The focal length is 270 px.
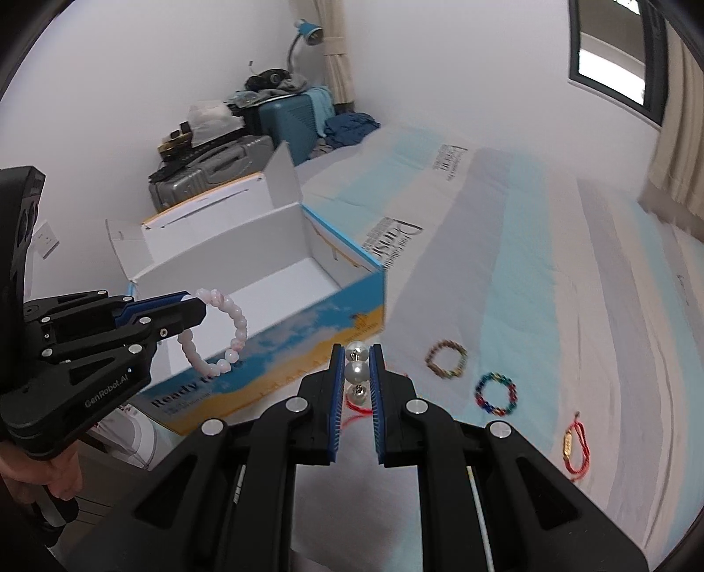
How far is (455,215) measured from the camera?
646 millimetres

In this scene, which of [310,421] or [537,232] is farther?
[537,232]

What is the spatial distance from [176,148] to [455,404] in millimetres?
1006

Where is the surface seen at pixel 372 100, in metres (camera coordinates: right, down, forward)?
(0.065, -0.876, 1.061)

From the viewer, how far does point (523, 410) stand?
0.949ft

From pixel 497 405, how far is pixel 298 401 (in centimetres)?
32.7

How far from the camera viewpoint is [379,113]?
110.1 cm

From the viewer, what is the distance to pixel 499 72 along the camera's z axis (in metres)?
0.715

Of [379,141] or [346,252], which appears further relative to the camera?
[379,141]

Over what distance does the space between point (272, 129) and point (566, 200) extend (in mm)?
1092

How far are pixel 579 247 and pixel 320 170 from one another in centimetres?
85.2

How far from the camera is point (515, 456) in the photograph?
50 mm

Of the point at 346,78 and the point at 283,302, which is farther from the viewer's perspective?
the point at 346,78

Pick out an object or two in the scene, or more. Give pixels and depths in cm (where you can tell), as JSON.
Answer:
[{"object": "bracelet", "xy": [222, 328]}, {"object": "box", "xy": [273, 282], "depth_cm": 48.4}]

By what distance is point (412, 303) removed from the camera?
438mm

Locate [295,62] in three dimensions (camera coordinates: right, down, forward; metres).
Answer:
(-0.311, -1.099, 0.970)

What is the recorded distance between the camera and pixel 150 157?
678 mm

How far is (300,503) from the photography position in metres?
0.228
